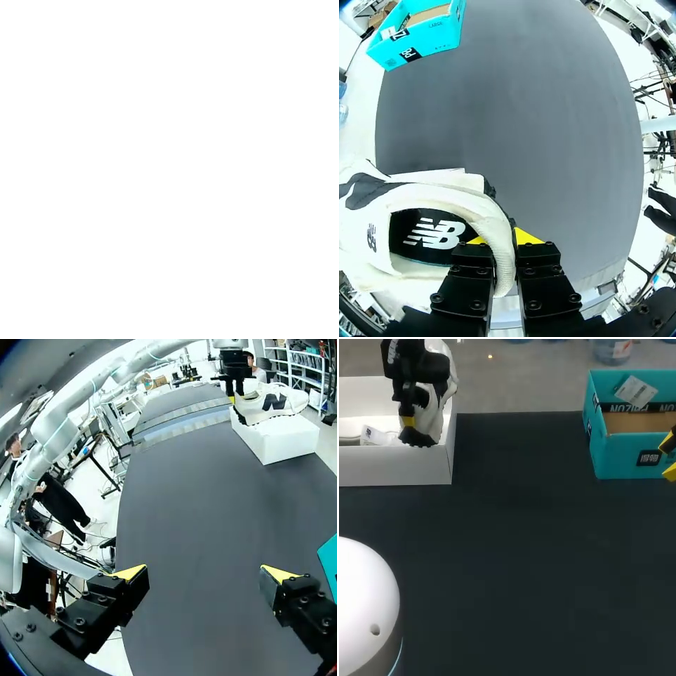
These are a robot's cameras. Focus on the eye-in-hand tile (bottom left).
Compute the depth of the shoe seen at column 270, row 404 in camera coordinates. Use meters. Looks like 0.317 m.
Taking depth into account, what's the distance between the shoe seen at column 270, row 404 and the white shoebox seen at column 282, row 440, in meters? Looks like 0.174 m.
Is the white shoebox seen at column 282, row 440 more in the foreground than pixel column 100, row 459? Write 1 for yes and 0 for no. 1
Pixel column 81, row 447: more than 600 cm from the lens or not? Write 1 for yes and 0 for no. 0
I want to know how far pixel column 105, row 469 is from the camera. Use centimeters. It's 292.4 cm away.
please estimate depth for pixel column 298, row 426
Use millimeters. Roughly 395 mm from the viewpoint.
